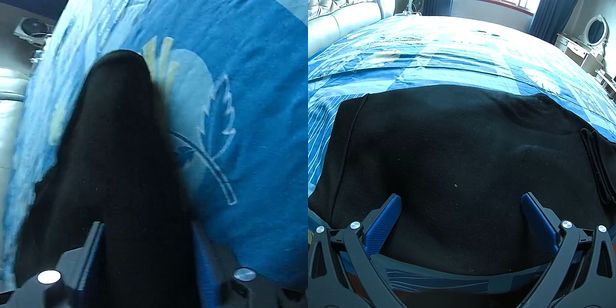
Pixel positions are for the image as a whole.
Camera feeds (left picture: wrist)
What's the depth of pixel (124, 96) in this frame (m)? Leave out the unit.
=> 0.143
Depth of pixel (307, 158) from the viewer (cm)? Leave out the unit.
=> 7.9
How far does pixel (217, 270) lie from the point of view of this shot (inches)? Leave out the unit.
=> 3.0
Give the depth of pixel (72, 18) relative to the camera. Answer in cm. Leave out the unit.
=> 74.3
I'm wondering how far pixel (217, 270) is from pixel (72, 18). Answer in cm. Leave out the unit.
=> 88.5
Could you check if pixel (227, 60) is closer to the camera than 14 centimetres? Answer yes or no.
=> Yes.
